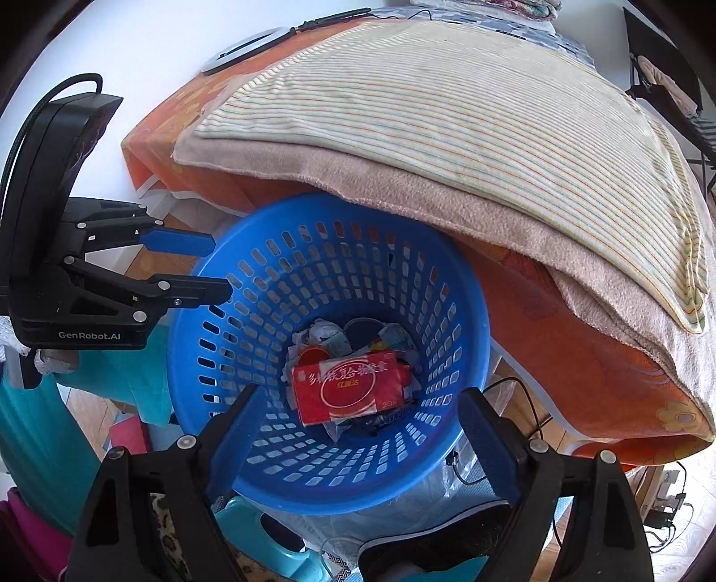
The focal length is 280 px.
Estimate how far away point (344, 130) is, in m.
0.166
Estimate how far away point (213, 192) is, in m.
0.367
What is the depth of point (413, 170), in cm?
14.2
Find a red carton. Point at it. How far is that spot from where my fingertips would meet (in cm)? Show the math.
Where the fingertips would meet: at (362, 387), depth ≈ 12.9 cm
Red carton: at (351, 387), depth ≈ 32.5 cm
Ahead = object depth - fingertip depth = 32.5 - 12.9 = 19.6 cm
Right of the fingertips ≈ -1.1 cm
Down from the fingertips ≈ 5.5 cm
Distance = sqrt(ahead^2 + right^2 + down^2) = sqrt(19.6^2 + (-1.1)^2 + 5.5^2) = 20.4 cm
